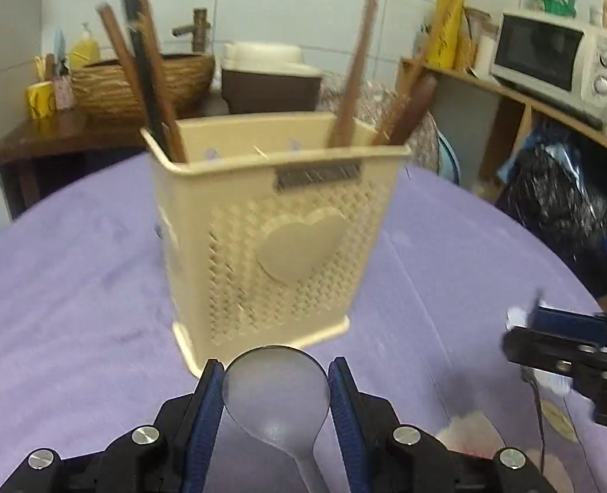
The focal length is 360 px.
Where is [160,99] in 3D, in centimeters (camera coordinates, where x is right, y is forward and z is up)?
(-7.2, 16.6, 7.8)

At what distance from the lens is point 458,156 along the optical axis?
1.238 meters

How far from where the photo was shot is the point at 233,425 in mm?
201

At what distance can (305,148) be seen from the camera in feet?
0.801

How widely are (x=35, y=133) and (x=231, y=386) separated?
91.5 cm

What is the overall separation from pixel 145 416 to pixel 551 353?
23.2 cm

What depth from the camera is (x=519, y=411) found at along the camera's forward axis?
0.758 ft

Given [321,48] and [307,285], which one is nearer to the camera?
[307,285]

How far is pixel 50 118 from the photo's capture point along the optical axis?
78.4 cm

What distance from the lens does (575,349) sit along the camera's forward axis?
0.124 meters

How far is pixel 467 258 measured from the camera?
1.318 ft

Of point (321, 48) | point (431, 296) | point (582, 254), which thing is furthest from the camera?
point (321, 48)

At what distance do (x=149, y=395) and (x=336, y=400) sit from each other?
6.37 inches

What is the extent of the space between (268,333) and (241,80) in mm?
628

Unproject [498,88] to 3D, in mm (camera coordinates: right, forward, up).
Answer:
(533, 810, 438)

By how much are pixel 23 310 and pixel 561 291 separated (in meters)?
0.597

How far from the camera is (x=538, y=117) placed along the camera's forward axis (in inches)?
28.76

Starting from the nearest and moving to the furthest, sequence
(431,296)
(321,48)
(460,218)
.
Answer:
(431,296) → (460,218) → (321,48)

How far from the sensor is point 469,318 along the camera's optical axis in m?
0.317

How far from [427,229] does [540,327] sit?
0.905 ft

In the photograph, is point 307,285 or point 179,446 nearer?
point 179,446

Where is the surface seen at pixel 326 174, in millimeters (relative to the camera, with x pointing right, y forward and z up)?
(12, 180, 36)

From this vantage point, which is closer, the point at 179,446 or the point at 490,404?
the point at 179,446
